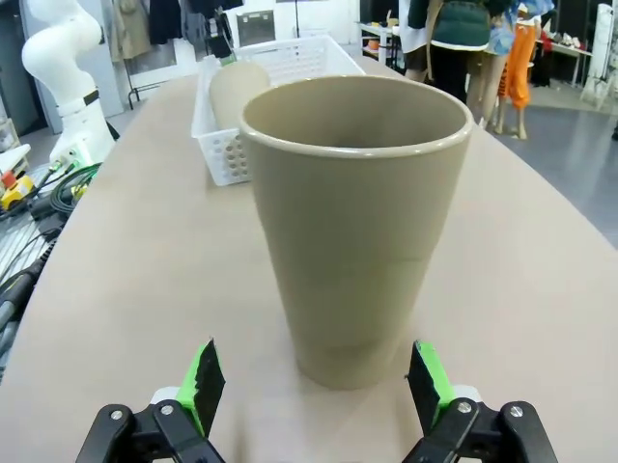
Input: In this image, is the point at 506,161 over 700 mm away from the camera?
Output: nope
Input: camera to the point at 458,196 distance pls
Output: 348 mm
Input: How far is the point at 434,231 from where the picture was taken?
Output: 122 mm
Input: How far is the point at 286,171 from me, looking through this camera?
Output: 102 mm
Input: How far is the point at 356,152 from me, looking through this camera?
Output: 91 mm
Input: Report the depth value at the point at 426,23.
Output: 1584 mm
Input: Checking: how far is the point at 424,203 from my camera right now?
Output: 106 mm
